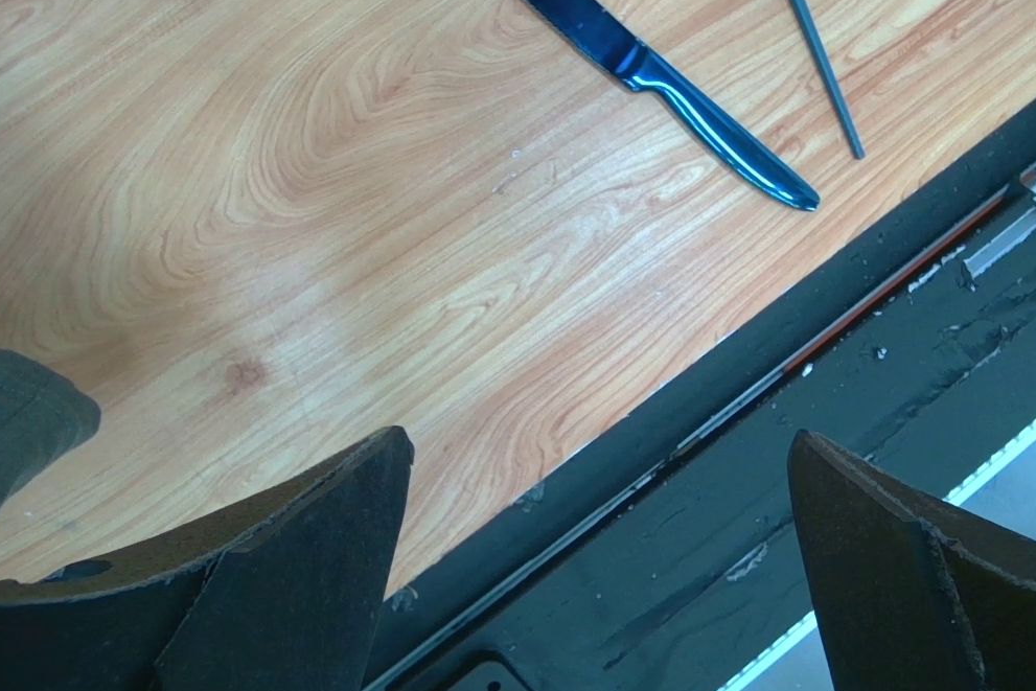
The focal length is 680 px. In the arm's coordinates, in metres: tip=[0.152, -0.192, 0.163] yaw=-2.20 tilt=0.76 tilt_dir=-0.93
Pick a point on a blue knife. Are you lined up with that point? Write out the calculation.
Blue knife: at (614, 40)
Spot straight below the gripper: (504, 349)
Gap right in the picture ≈ 0.046 m
Gap up in the picture ≈ 0.130 m
Picture right, in the arm's axes = (cos(yaw), sin(yaw)) = (cos(-2.20), sin(-2.20)) = (-0.589, -0.808)
Picture up, in the arm's axes = (-sin(yaw), cos(yaw)) = (0.808, -0.589)
Move = gap right × picture right + gap up × picture up = 0.046 × (-0.589, -0.808) + 0.130 × (0.808, -0.589) = (0.078, -0.114) m
New position = tip + move = (0.152, -0.192) + (0.078, -0.114) = (0.230, -0.306) m
Distance to move = √(0.078² + (-0.114)²) = 0.138 m
Lined up (within 0.02 m)? 0.138 ≥ 0.02, so no
